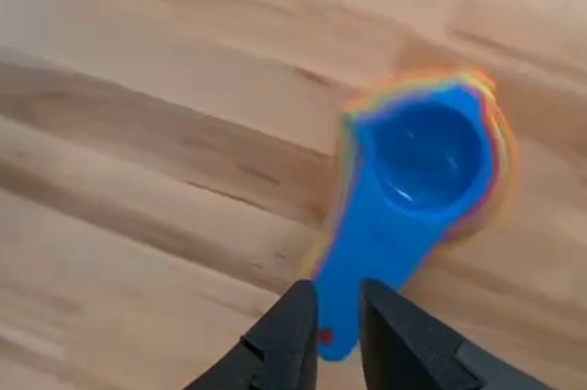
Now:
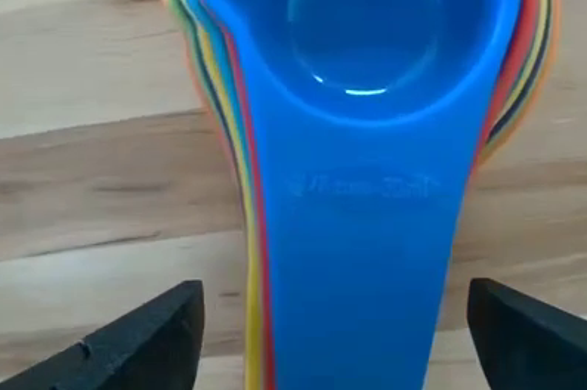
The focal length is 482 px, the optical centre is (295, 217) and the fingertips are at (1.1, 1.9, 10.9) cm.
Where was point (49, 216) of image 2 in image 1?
[207, 166]
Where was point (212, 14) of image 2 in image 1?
[361, 135]
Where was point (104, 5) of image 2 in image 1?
[289, 70]
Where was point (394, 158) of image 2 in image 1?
[405, 227]
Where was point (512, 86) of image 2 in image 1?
[465, 222]
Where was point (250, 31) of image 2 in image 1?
[374, 149]
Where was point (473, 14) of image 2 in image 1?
[466, 186]
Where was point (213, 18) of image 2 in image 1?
[361, 136]
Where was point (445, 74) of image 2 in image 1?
[442, 204]
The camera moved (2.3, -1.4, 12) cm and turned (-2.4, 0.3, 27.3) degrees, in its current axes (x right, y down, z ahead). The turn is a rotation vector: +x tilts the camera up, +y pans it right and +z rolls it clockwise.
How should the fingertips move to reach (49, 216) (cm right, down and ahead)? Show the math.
Match in image 1: (207, 166)
Lens distortion: small
With the camera's turn undone = (207, 166) rotated by (2.4, -0.3, -27.3) degrees = (186, 193)
Shift in x = 186 - 49 = 137 px
Pixels from centre = 186 - 295 = -109 px
Depth = (focal length * move right - pixels from centre * move ahead) / shift = (482 * 2.3 - (-109) * 12) / 137 = (1108.6 - (-1308)) / 137 = 2416.6 / 137 = 17.6 cm
Right of the camera = (x - centre x) * depth / focal length = (49 - 295) * 17.6 / 482 = -9.0 cm
Down from the camera = (y - centre y) * depth / focal length = (216 - 217) * 17.6 / 482 = 0.0 cm
Offset = (right, down, depth) - fingertips = (-9.0, 0.0, 17.6) - (1.1, 1.9, 10.9) = (-10.1, -1.9, 6.7) cm
Between the fingers? no
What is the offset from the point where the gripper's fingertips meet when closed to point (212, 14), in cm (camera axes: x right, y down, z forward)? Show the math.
Match in image 1: (361, 135)
Lens distortion: small
With the camera's turn undone = (361, 135) rotated by (2.4, -0.3, -27.3) degrees = (309, 94)
Shift in x = 309 - 212 = 97 px
Pixels from centre = 309 - 295 = 14 px
Depth = (focal length * move right - pixels from centre * move ahead) / shift = (482 * 2.3 - 14 * 12) / 97 = (1108.6 - 168) / 97 = 940.6 / 97 = 9.7 cm
Right of the camera = (x - centre x) * depth / focal length = (212 - 295) * 9.7 / 482 = -1.7 cm
Down from the camera = (y - centre y) * depth / focal length = (14 - 217) * 9.7 / 482 = -4.1 cm
Offset = (right, down, depth) - fingertips = (-1.7, -4.1, 9.7) - (1.1, 1.9, 10.9) = (-2.8, -6.0, -1.2) cm
Between the fingers? no
